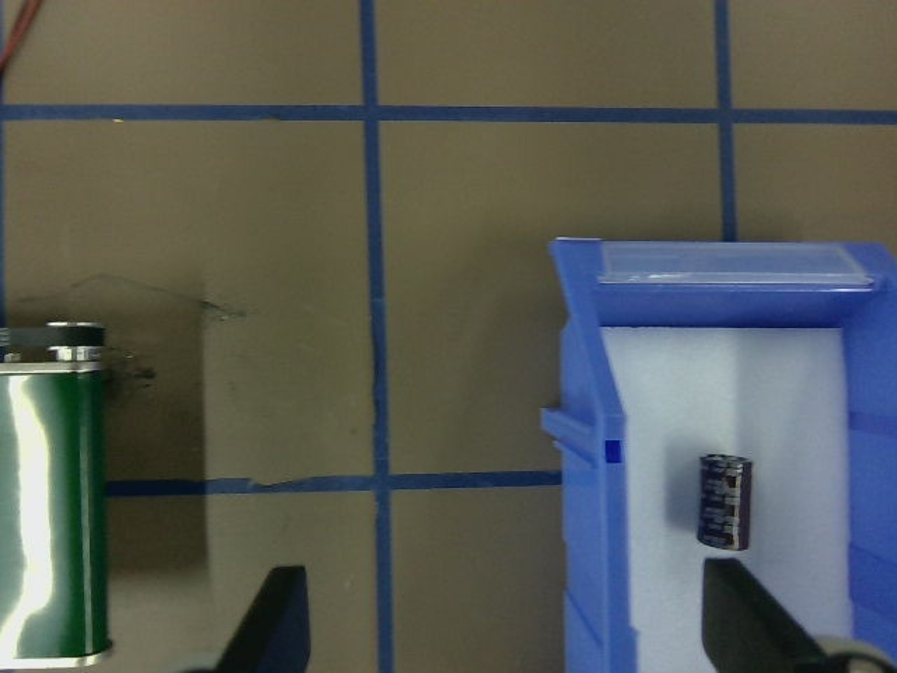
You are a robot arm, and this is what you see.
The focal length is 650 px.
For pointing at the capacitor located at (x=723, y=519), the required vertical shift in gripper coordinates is down.
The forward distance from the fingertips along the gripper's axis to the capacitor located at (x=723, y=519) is 23.1cm.
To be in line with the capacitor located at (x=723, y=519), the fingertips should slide 15.4cm right.
